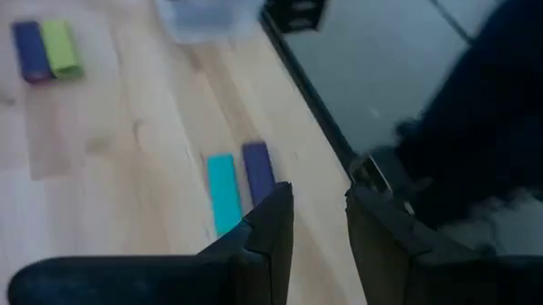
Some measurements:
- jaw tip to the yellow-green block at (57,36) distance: 36 centimetres.
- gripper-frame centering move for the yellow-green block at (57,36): Left: 27 centimetres / up: 6 centimetres.
